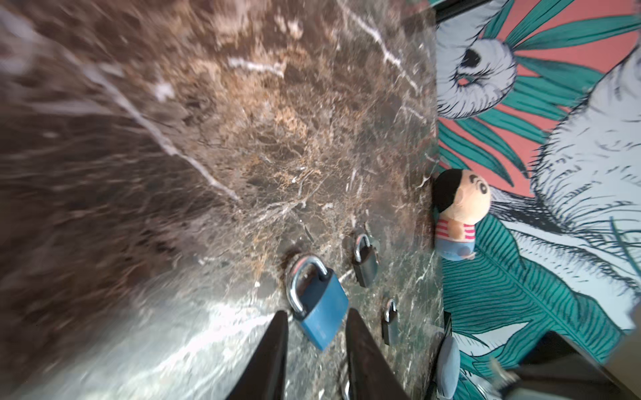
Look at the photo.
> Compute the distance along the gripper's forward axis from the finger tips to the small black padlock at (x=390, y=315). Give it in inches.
roughly 5.2in
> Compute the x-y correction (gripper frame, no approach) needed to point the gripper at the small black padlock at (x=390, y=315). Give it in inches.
4.0in right, 7.0in down
